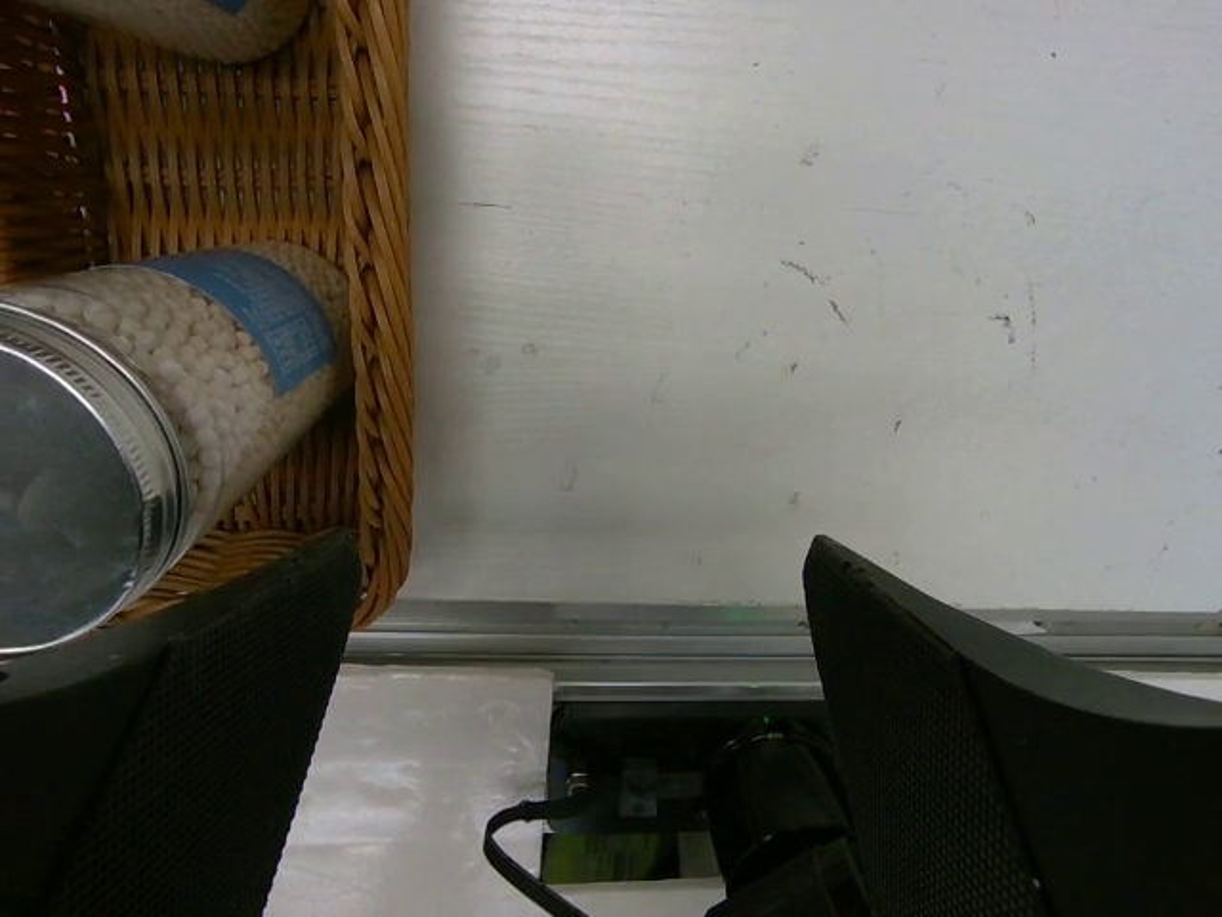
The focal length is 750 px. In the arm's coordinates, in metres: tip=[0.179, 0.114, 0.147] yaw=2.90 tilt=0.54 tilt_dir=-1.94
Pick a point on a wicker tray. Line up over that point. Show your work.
Wicker tray: pixel (142, 151)
Spot straight below the gripper: (567, 386)
Gap right in the picture ≈ -0.134 m
Gap up in the picture ≈ 0.079 m
Picture right, in the arm's axes = (cos(yaw), sin(yaw)) = (cos(2.90), sin(2.90)) = (-0.971, 0.239)
Picture up, in the arm's axes = (-sin(yaw), cos(yaw)) = (-0.239, -0.971)
Move = gap right · picture right + gap up · picture up = -0.134 · (-0.971, 0.239) + 0.079 · (-0.239, -0.971) = (0.111, -0.109) m
New position = tip + move = (0.179, 0.114) + (0.111, -0.109) = (0.290, 0.005) m
Distance to move = √(0.111² + (-0.109)²) = 0.156 m
Already lined up (within 0.02 m)? 0.156 ≥ 0.02, so no
